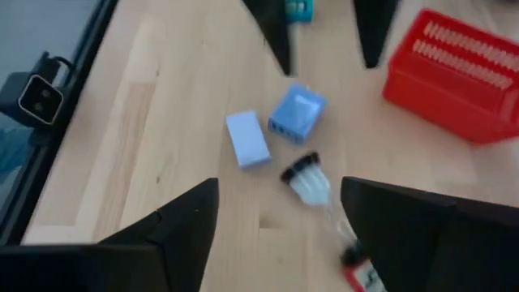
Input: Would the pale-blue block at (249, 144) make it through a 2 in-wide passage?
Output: yes
